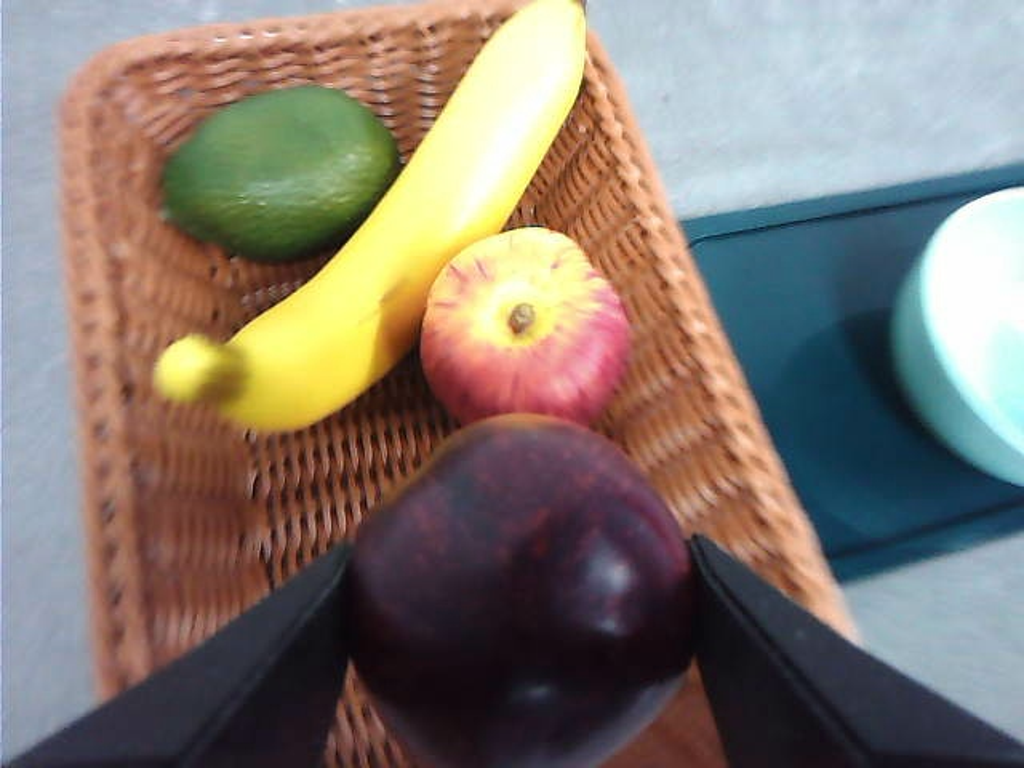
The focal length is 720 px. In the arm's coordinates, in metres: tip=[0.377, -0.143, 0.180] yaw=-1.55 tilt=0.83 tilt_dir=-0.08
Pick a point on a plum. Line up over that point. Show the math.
Plum: at (524, 591)
Spot straight below the gripper: (529, 559)
Gap right in the picture ≈ -0.003 m
Gap up in the picture ≈ -0.010 m
Picture right, in the arm's axes = (cos(yaw), sin(yaw)) = (cos(-1.55), sin(-1.55)) = (0.021, -1.000)
Picture up, in the arm's axes = (-sin(yaw), cos(yaw)) = (1.000, 0.021)
Move = gap right × picture right + gap up × picture up = -0.003 × (0.021, -1.000) + (-0.010) × (1.000, 0.021) = (-0.010, 0.003) m
New position = tip + move = (0.377, -0.143) + (-0.010, 0.003) = (0.367, -0.140) m
Length of the move = √((-0.010)² + 0.003²) = 0.010 m
Lined up before moving (within 0.02 m)? 0.010 < 0.02, so yes
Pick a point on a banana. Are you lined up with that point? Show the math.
Banana: at (392, 240)
Spot straight below the gripper: (529, 559)
Gap right in the picture ≈ -0.038 m
Gap up in the picture ≈ 0.130 m
Picture right, in the arm's axes = (cos(yaw), sin(yaw)) = (cos(-1.55), sin(-1.55)) = (0.021, -1.000)
Picture up, in the arm's axes = (-sin(yaw), cos(yaw)) = (1.000, 0.021)
Move = gap right × picture right + gap up × picture up = -0.038 × (0.021, -1.000) + 0.130 × (1.000, 0.021) = (0.129, 0.041) m
New position = tip + move = (0.377, -0.143) + (0.129, 0.041) = (0.506, -0.102) m
Length of the move = √(0.129² + 0.041²) = 0.135 m
Lined up (within 0.02 m)? 0.135 ≥ 0.02, so no
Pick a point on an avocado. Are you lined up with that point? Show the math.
Avocado: at (280, 170)
Spot straight below the gripper: (529, 559)
Gap right in the picture ≈ -0.077 m
Gap up in the picture ≈ 0.153 m
Picture right, in the arm's axes = (cos(yaw), sin(yaw)) = (cos(-1.55), sin(-1.55)) = (0.021, -1.000)
Picture up, in the arm's axes = (-sin(yaw), cos(yaw)) = (1.000, 0.021)
Move = gap right × picture right + gap up × picture up = -0.077 × (0.021, -1.000) + 0.153 × (1.000, 0.021) = (0.151, 0.080) m
New position = tip + move = (0.377, -0.143) + (0.151, 0.080) = (0.528, -0.063) m
Length of the move = √(0.151² + 0.080²) = 0.171 m
Lined up (within 0.02 m)? 0.171 ≥ 0.02, so no
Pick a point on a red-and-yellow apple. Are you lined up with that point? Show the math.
Red-and-yellow apple: at (524, 325)
Spot straight below the gripper: (529, 559)
Gap right in the picture ≈ 0.006 m
Gap up in the picture ≈ 0.089 m
Picture right, in the arm's axes = (cos(yaw), sin(yaw)) = (cos(-1.55), sin(-1.55)) = (0.021, -1.000)
Picture up, in the arm's axes = (-sin(yaw), cos(yaw)) = (1.000, 0.021)
Move = gap right × picture right + gap up × picture up = 0.006 × (0.021, -1.000) + 0.089 × (1.000, 0.021) = (0.089, -0.004) m
New position = tip + move = (0.377, -0.143) + (0.089, -0.004) = (0.466, -0.147) m
Length of the move = √(0.089² + (-0.004)²) = 0.089 m
Lined up (within 0.02 m)? 0.089 ≥ 0.02, so no
